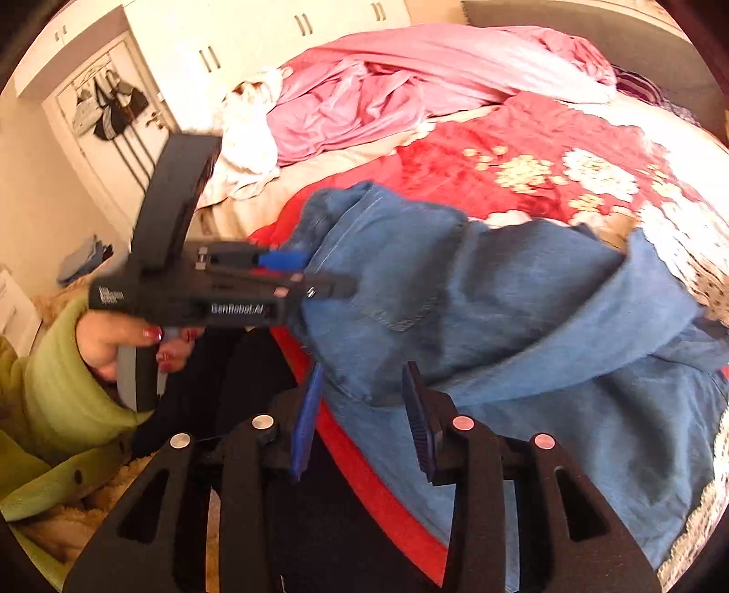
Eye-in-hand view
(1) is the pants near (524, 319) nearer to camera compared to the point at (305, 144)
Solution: yep
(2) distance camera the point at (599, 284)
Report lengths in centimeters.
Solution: approx. 11 cm
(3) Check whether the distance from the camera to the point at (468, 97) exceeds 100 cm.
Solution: nope
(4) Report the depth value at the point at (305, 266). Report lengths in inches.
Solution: approx. 9 in
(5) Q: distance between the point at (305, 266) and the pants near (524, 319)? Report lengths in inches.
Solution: approx. 7 in
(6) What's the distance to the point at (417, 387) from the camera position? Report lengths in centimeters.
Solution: approx. 10 cm
